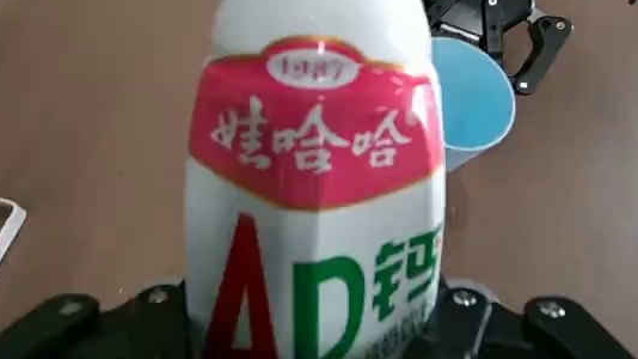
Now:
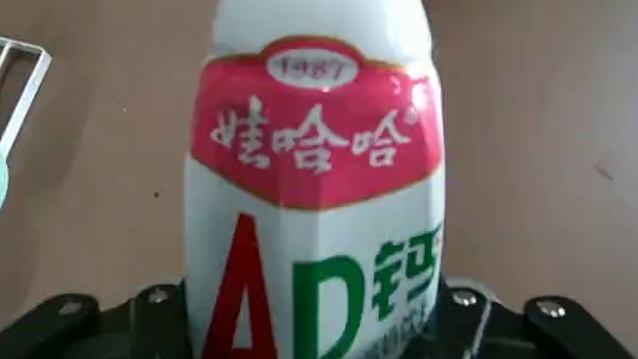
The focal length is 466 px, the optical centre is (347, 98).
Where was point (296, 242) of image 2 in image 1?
moved
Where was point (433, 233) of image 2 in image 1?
on the gripper
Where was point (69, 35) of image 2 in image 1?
[58, 179]
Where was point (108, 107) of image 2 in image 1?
[99, 285]
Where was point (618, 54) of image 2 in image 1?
out of view
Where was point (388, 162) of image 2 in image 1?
moved
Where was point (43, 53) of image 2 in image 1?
[15, 208]
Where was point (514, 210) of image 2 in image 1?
out of view
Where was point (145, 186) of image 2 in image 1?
out of view
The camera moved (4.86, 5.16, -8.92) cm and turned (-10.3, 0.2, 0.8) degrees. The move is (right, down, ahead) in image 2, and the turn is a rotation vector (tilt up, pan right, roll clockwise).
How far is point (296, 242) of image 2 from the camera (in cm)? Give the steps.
Same point in image 1: it moved, so can't triangulate
Depth ≈ 7.6 cm
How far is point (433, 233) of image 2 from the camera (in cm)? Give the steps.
Same point in image 1: it moves with the camera, so can't triangulate
Depth ≈ 9.2 cm
